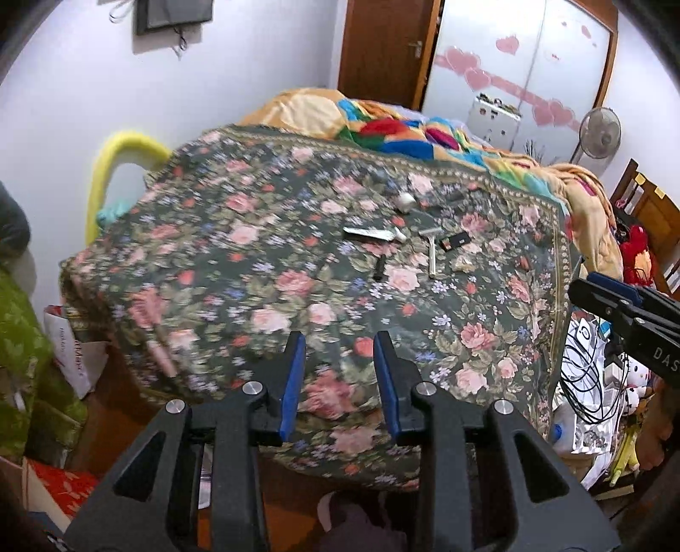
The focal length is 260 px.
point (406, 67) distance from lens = 194.7 centimeters
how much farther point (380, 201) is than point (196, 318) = 20.6 centimeters
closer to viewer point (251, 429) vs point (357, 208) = point (251, 429)
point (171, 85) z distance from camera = 77.8 centimeters
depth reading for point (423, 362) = 29.8 centimeters
